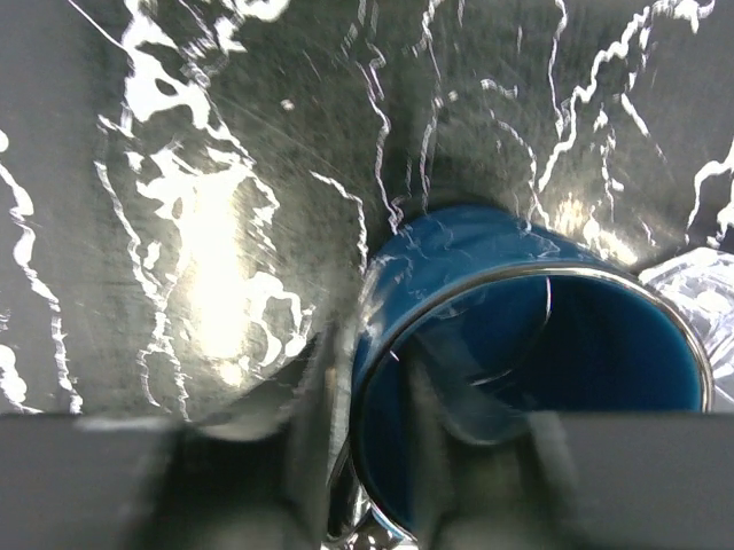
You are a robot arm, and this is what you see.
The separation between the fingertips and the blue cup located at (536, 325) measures 7.4 centimeters.
